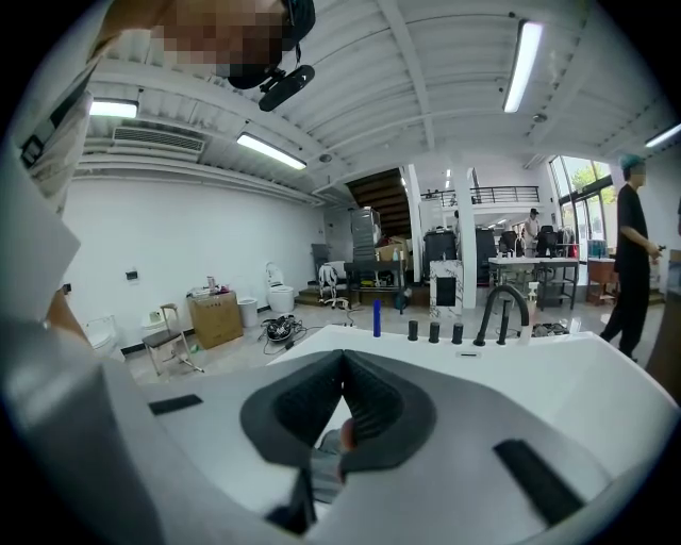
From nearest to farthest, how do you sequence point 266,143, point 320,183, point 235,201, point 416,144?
1. point 266,143
2. point 416,144
3. point 235,201
4. point 320,183

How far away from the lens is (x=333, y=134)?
2.040 metres

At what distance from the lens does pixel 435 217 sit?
11.856 ft

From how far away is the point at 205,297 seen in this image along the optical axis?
1.677 m

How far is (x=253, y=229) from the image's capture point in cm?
293.8

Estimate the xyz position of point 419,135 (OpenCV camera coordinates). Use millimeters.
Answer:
(1243, -2268, 2034)

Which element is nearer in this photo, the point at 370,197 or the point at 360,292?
the point at 360,292

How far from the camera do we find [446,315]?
209.2cm

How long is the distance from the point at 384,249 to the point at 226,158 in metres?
3.292

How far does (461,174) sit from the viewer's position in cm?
207.9

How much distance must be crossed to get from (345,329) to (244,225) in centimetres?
299.9

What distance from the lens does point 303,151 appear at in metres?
2.361

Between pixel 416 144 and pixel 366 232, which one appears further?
pixel 366 232

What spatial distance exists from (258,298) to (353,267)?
2.028 metres

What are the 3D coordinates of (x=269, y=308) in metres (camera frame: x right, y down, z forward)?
(-1.615, 0.773, 3.220)

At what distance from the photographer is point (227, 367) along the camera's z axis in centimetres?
130.4

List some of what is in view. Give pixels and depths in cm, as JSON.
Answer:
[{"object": "black tap", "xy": [490, 306], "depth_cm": 48.8}]

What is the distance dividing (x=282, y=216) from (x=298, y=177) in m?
0.984
